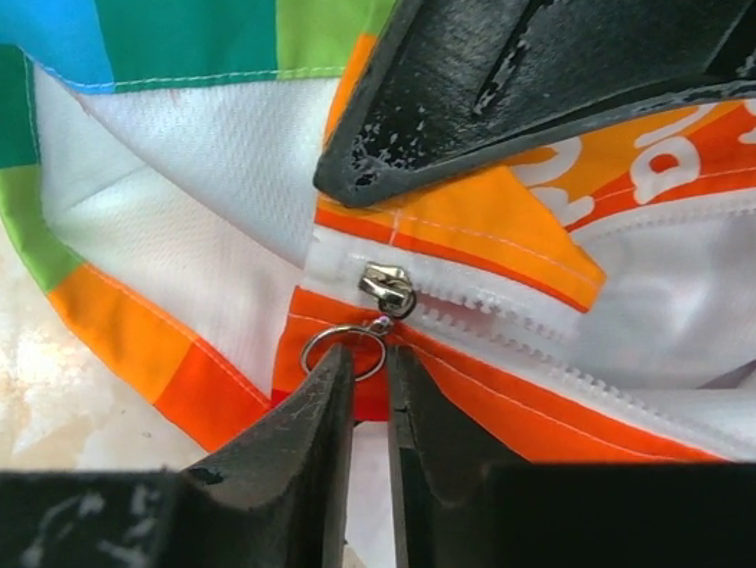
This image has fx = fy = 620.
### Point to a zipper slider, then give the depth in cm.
x=388, y=289, 14.2 centimeters

